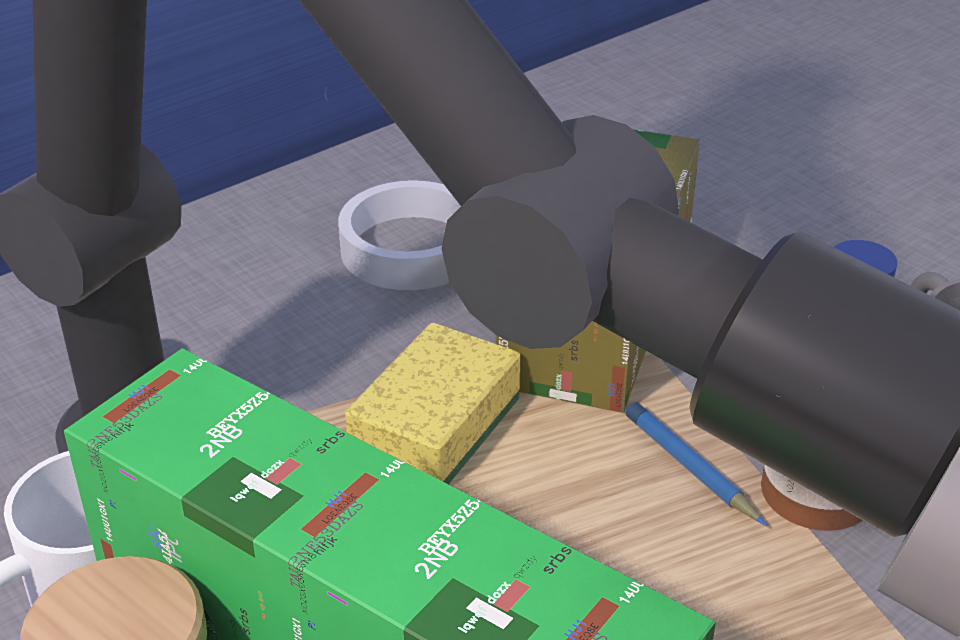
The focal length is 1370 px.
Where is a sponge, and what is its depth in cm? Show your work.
Location: (438, 400)
Edge pixels: (394, 361), (486, 436)
Apparent span = √((486 − 394)² + (436 − 361)²) = 119 px
True span ≈ 6.5 cm
Depth = focal length × true span / apparent span = 1370 × 6.5 / 119 = 74.8 cm
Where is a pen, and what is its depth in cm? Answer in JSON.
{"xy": [691, 460], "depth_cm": 72.1}
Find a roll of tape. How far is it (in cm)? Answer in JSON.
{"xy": [390, 208], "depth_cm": 91.8}
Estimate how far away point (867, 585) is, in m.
0.664
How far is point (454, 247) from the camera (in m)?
0.463
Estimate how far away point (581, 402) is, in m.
0.769
